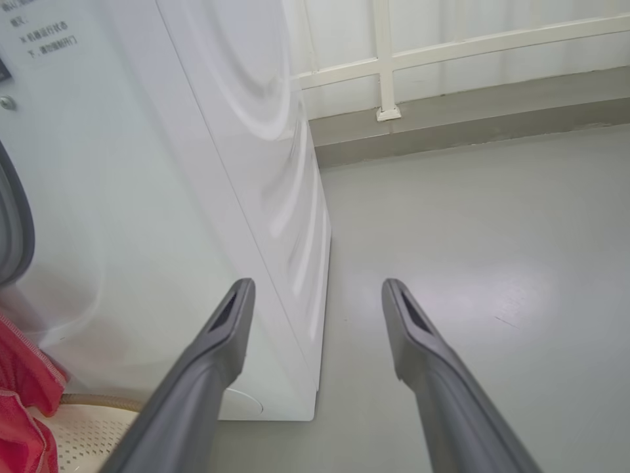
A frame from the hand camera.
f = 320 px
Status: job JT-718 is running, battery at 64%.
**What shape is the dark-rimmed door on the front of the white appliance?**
The part of the door in view has a curved edge, so it looks round.

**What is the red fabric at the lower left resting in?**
The red fabric is in a cream-coloured basket with small holes.

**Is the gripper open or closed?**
It is open.

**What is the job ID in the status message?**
JT-718

**i need the depth for the spot at (381, 412)**
44.4 centimeters.

**Pick the farther one: the spot at (451, 126) or the floor at (500, 296).**
The spot at (451, 126).

**What's the distance from my viewpoint to the spot at (499, 46)?**
100.7 centimeters.

